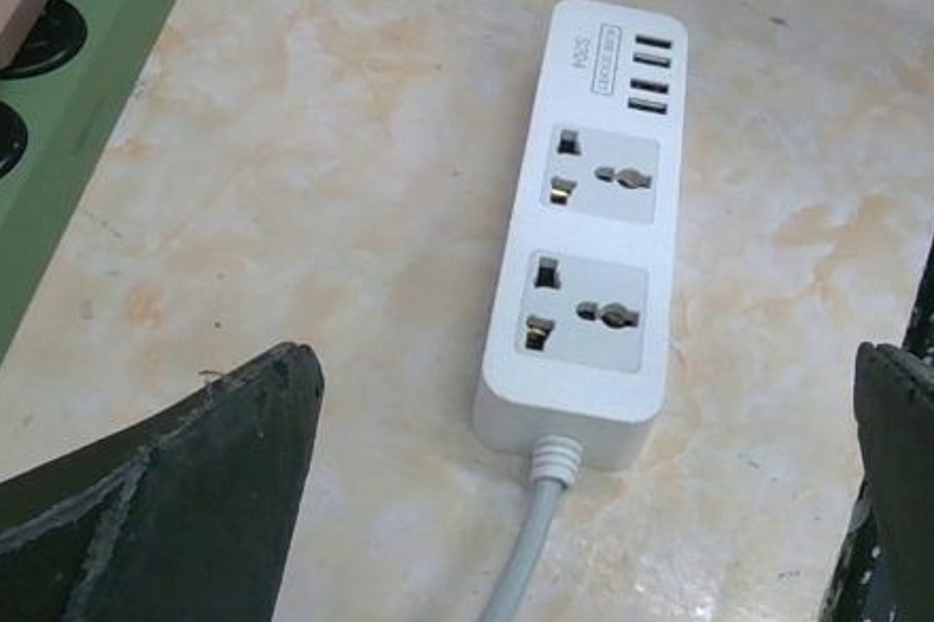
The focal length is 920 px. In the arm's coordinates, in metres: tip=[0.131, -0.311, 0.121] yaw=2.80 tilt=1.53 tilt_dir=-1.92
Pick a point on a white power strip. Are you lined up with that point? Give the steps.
White power strip: at (578, 327)
Going straight down, the gripper lands at: (533, 561)
Error right in the image: about 0.008 m
Error up in the image: about 0.057 m
Image right, in the arm's axes = (cos(yaw), sin(yaw)) = (cos(2.80), sin(2.80)) = (-0.942, 0.335)
Image up, in the arm's axes = (-sin(yaw), cos(yaw)) = (-0.335, -0.942)
Move = error right * image right + error up * image up = 0.008 * (-0.942, 0.335) + 0.057 * (-0.335, -0.942) = (-0.027, -0.051) m
Goal = tip + move = (0.131, -0.311) + (-0.027, -0.051) = (0.104, -0.362) m
Distance to move = sqrt((-0.027)^2 + (-0.051)^2) = 0.058 m
Lined up (within 0.02 m)? 0.058 >= 0.02, so no
